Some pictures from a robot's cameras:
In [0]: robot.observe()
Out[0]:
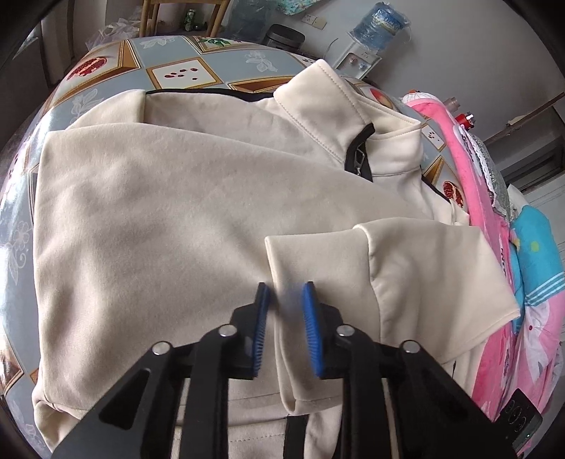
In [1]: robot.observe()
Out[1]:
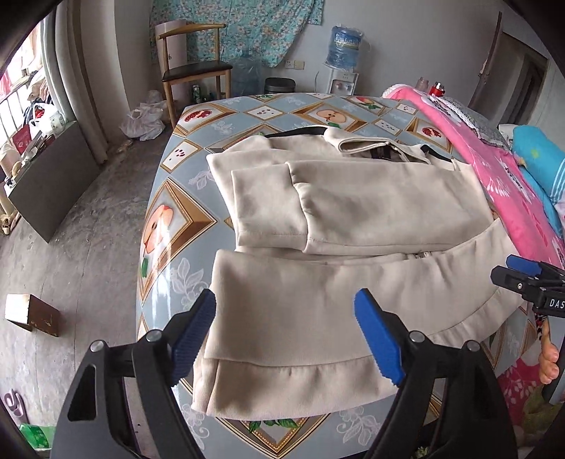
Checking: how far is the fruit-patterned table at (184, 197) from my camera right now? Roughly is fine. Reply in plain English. Estimated at 25 cm.
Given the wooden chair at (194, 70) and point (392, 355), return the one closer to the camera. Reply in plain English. Looks like point (392, 355).
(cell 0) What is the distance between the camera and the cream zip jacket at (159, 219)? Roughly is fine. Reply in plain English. Looks like 11 cm.
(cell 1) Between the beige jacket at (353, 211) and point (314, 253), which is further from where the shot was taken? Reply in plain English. The beige jacket at (353, 211) is the more distant one.
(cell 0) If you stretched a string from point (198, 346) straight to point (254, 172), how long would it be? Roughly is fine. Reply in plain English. I'd say 11 cm.
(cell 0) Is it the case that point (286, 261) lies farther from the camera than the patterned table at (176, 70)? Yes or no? No
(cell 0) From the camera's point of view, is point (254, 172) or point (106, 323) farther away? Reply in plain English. Point (254, 172), it's more distant.
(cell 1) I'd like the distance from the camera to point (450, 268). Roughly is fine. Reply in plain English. Close to 20 cm.
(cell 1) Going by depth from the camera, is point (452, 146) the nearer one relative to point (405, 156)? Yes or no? No
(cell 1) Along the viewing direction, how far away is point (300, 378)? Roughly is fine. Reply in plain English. Somewhere near 14 cm.
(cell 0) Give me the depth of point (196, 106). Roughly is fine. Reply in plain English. Point (196, 106) sits about 14 cm away.
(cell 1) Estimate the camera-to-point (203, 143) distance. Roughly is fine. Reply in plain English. Approximately 32 cm.
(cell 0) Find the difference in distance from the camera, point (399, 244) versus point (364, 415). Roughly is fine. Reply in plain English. Point (399, 244) is farther by 12 cm.
